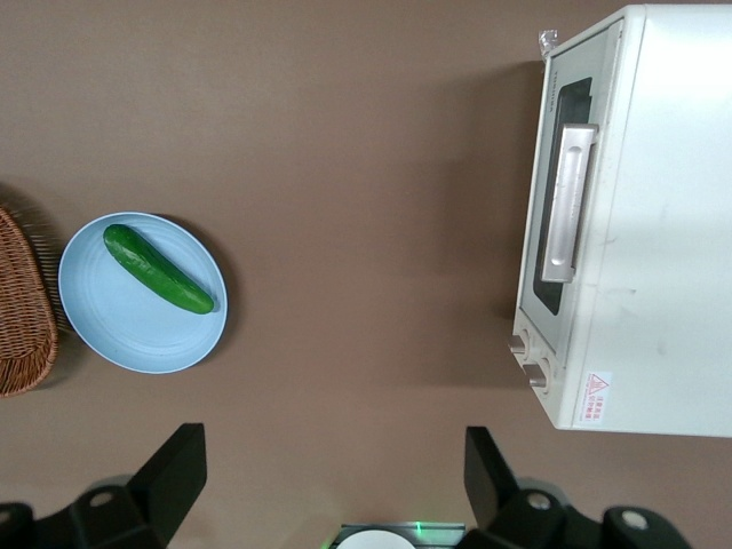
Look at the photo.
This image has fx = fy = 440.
Is the silver handle @ (578, 136) less than 60 cm away from the gripper tips or not? Reply YES or NO.
YES
